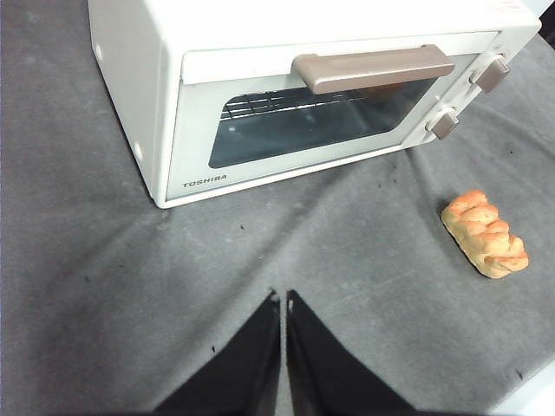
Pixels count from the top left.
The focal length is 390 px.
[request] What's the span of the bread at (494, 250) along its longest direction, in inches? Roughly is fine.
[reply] About 4 inches.
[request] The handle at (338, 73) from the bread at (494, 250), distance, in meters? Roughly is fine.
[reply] About 0.30 meters.
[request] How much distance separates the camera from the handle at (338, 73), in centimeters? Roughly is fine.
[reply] About 25 centimeters.
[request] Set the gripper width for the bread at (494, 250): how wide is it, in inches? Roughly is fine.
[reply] About 2 inches.
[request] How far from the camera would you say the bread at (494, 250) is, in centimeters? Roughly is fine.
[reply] About 44 centimeters.
